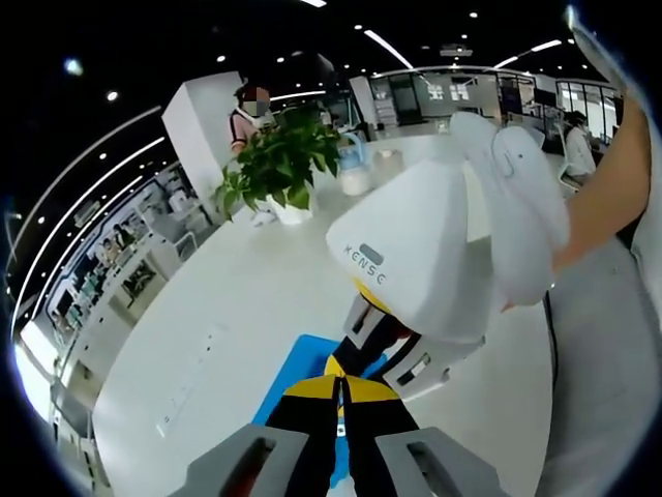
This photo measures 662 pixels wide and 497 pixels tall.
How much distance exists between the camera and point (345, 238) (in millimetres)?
72

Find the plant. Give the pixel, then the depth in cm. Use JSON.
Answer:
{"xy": [280, 166], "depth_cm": 45.9}

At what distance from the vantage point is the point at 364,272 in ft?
0.217

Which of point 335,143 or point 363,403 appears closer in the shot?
point 363,403

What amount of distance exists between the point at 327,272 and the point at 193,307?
416 millimetres

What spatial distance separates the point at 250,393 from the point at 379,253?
345 mm

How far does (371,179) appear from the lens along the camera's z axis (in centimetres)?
68.5

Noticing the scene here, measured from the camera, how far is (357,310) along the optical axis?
15.6 cm

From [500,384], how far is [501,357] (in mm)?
39

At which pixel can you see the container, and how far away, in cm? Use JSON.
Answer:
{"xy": [300, 373], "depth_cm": 27.2}

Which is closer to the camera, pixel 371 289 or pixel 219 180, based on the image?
pixel 371 289

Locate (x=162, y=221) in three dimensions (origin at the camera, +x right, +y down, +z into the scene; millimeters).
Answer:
(-2101, -544, 1880)

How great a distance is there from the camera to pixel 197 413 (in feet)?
0.879

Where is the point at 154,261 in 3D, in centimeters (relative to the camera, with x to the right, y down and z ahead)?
(-218.7, -6.9, 185.1)

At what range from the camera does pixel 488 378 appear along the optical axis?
204 mm

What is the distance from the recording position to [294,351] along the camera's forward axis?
266mm

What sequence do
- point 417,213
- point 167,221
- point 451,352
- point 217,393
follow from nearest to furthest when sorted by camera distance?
point 417,213 → point 451,352 → point 217,393 → point 167,221

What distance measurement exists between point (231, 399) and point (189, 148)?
3.280 m

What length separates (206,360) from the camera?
1.183 feet
